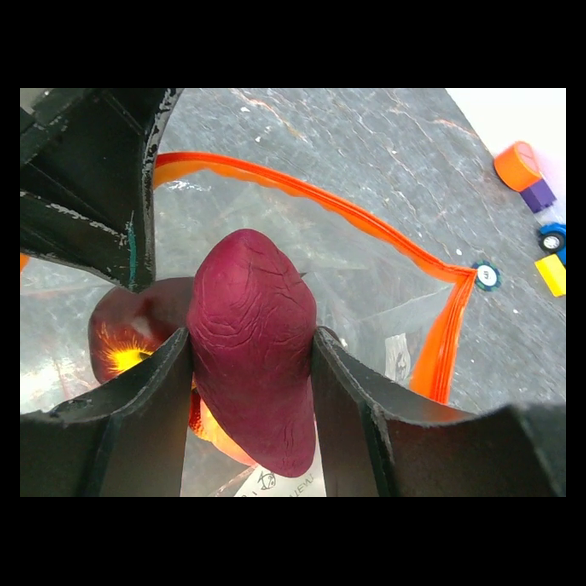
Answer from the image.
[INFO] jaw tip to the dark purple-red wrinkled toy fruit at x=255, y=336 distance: 2.7 centimetres
